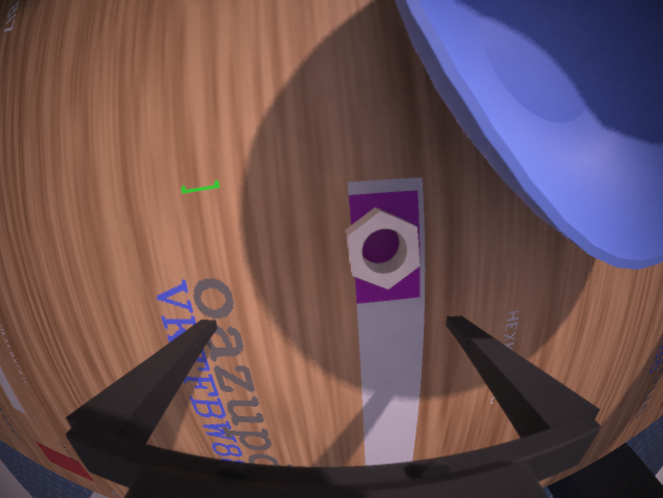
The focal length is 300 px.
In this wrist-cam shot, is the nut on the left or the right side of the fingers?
Right
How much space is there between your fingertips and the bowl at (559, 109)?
Roughly 14.3 centimeters
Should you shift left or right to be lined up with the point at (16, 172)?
Left
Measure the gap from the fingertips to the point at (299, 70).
Roughly 10.2 centimeters
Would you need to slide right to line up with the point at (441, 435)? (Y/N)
Y
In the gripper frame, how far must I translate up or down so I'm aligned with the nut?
2.3 centimeters up
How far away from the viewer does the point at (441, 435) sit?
Roughly 14.9 centimeters
